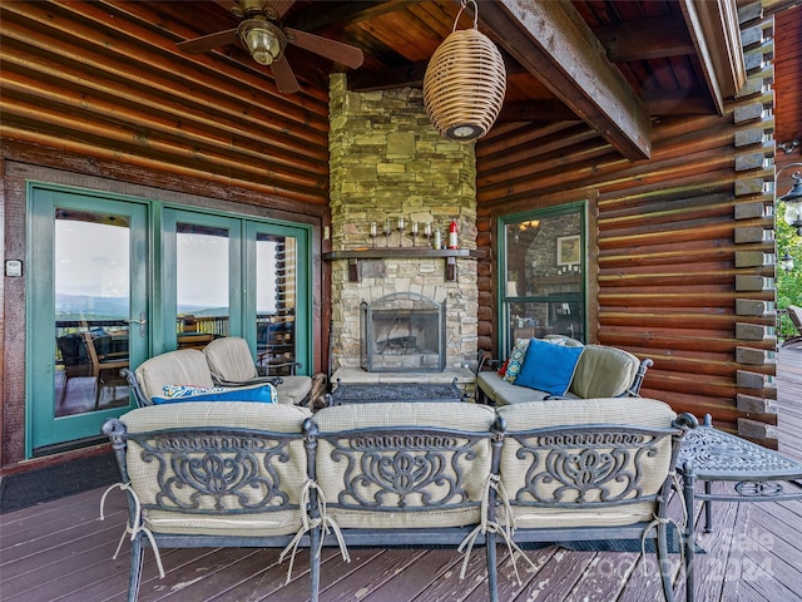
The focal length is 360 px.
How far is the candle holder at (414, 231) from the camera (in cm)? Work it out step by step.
Opposite edges: (415, 220), (413, 246)
Real size ≈ 31.4 cm
Size in the image = √((415 − 413)² + (246 − 220)²) = 26 px
Depth = focal length × real size ÷ size in the image = 360 × 31.4 ÷ 26 = 434.8 cm
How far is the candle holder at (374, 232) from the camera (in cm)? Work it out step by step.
Opposite edges: (374, 221), (373, 247)
Real size ≈ 31.1 cm
Size in the image = √((374 − 373)² + (247 − 221)²) = 26 px
Depth = focal length × real size ÷ size in the image = 360 × 31.1 ÷ 26 = 430.6 cm
